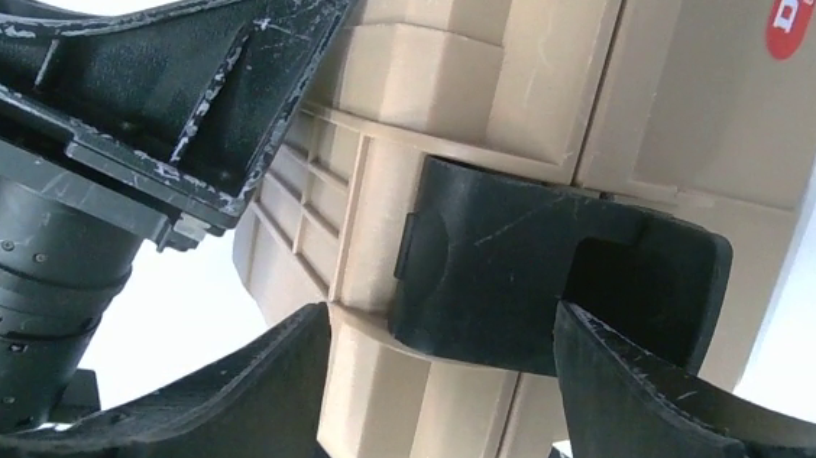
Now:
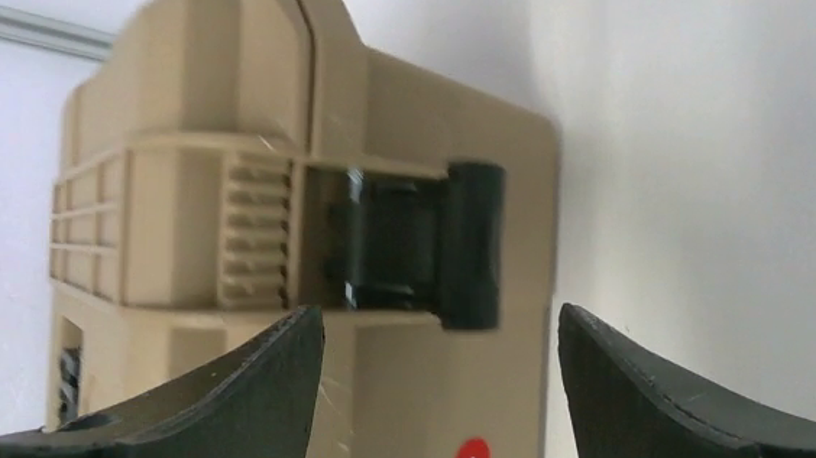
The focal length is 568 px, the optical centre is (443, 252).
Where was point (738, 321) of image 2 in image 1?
out of view
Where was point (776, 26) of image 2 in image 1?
out of view
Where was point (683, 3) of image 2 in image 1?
out of view
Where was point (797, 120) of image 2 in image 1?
out of view
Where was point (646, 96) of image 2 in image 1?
out of view
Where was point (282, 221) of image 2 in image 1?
out of view
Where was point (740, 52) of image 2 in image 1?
out of view
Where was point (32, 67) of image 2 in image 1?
out of view
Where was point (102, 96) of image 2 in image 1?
out of view
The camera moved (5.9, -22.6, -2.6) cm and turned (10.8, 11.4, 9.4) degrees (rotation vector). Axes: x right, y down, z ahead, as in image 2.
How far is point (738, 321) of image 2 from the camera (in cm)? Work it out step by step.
Same point in image 1: out of view, so can't triangulate
Depth ≈ 24.4 cm
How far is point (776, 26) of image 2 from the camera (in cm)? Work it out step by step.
Same point in image 1: out of view, so can't triangulate
Depth ≈ 23.8 cm
